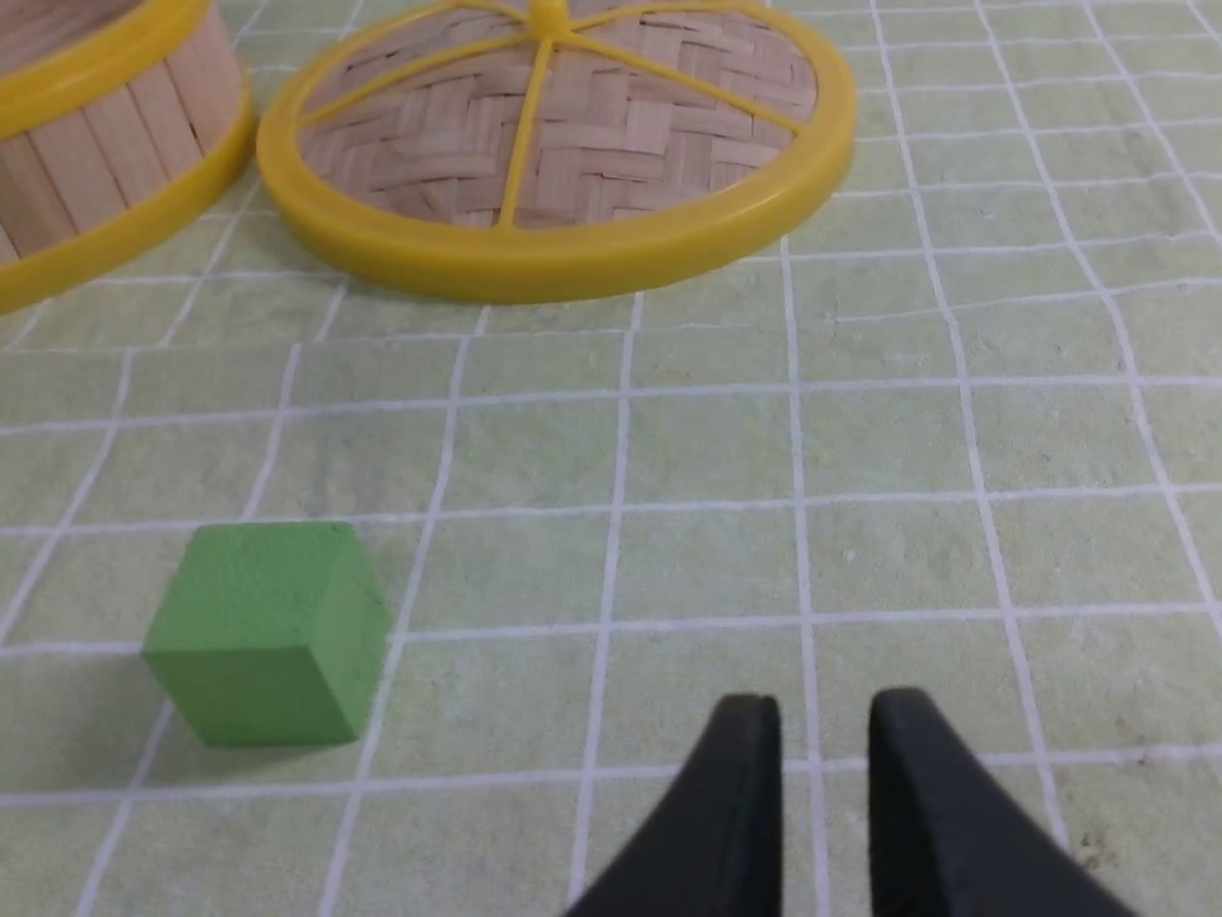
From where the picture was taken, the small green cube is about 0.231 m away.
Measured across, the small green cube comes to 0.050 m.
